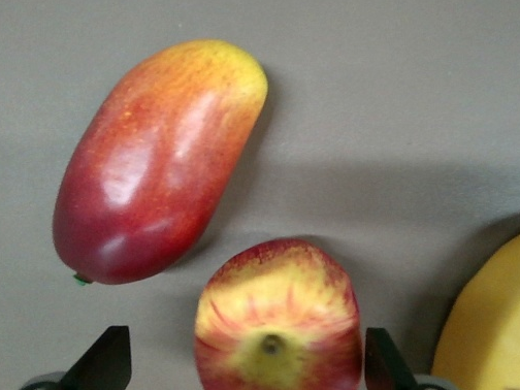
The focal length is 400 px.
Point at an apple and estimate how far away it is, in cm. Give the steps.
Position in the image: (280, 349)
Edge pixels: (195, 337), (360, 337)
Size in pixels = 360 − 195 = 165 px
Real size ≈ 6.2 cm
Depth = focal length × real size ÷ size in pixels = 400 × 6.2 ÷ 165 = 15.0 cm
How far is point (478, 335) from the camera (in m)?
0.169
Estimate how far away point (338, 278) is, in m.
0.152
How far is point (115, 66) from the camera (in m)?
0.210
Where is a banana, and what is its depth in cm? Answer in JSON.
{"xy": [513, 318], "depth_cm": 16.0}
